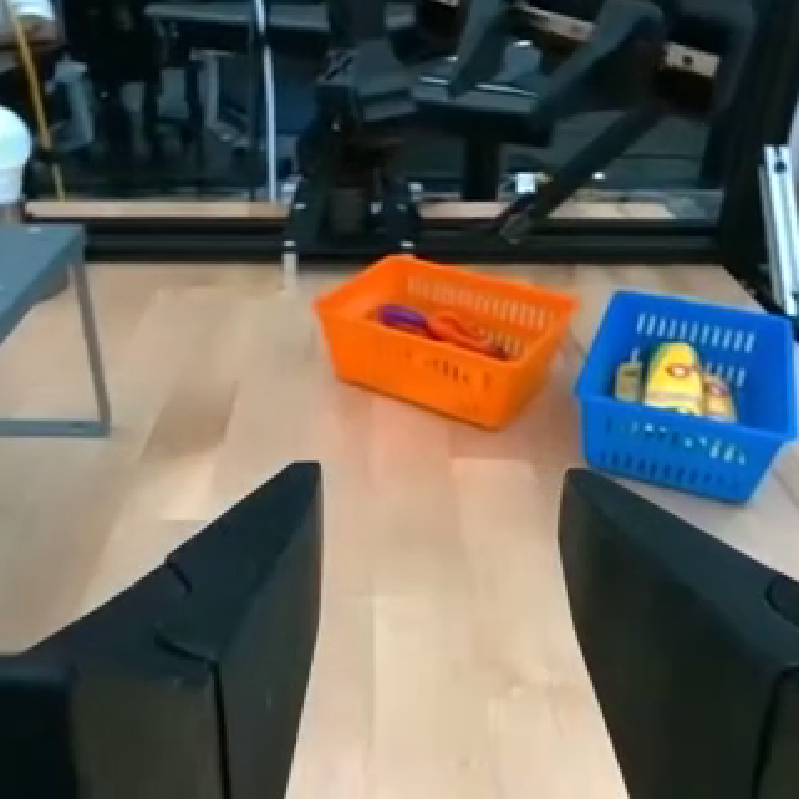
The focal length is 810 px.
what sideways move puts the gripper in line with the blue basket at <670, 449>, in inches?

Right: 6.2 in

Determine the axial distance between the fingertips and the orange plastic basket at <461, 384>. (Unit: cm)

37.3 cm

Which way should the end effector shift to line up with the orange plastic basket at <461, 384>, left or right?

Right

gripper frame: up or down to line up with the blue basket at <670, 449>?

Down

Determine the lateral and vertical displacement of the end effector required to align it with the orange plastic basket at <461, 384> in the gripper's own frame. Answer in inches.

Right: 2.0 in; down: 5.3 in

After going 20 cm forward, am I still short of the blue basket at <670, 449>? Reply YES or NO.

YES

